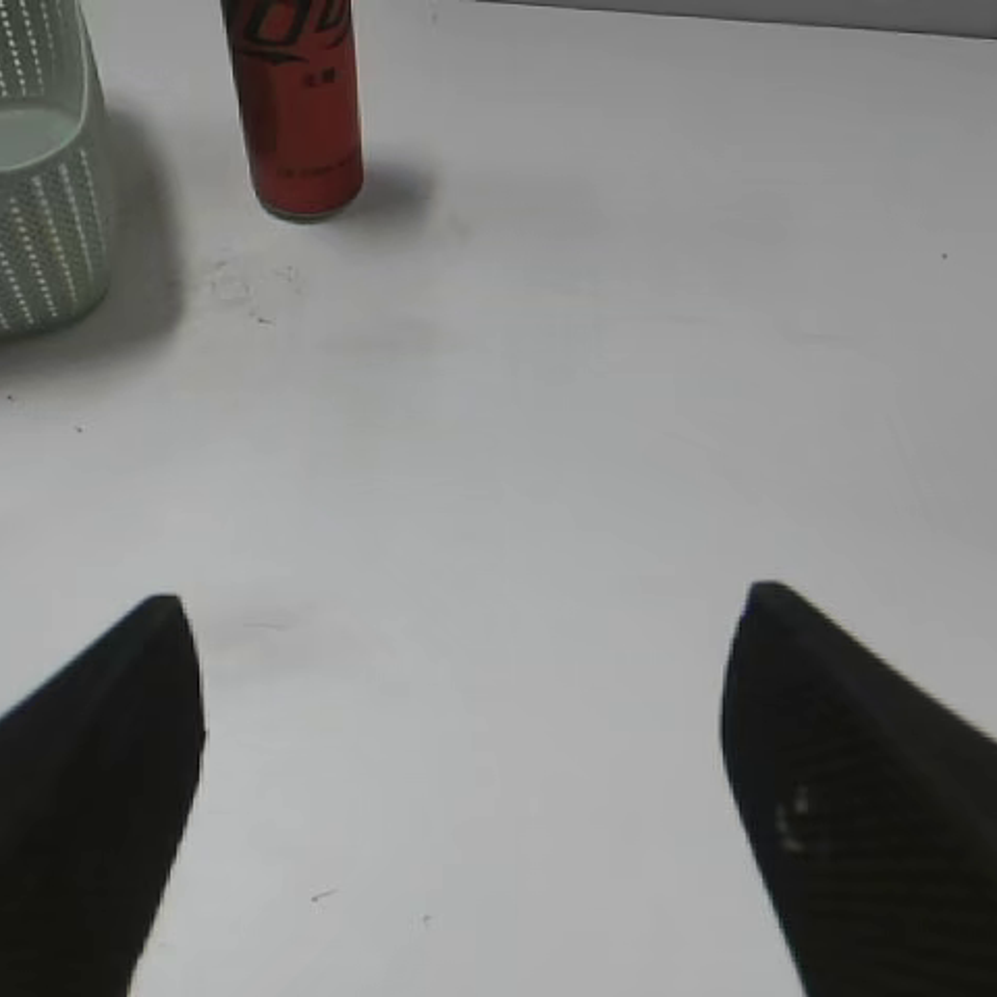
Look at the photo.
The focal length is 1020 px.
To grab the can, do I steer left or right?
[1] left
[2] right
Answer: [1]
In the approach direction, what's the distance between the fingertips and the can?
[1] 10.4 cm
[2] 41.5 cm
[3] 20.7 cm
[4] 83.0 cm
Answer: [2]
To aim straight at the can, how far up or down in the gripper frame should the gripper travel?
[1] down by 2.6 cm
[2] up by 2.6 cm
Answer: [2]
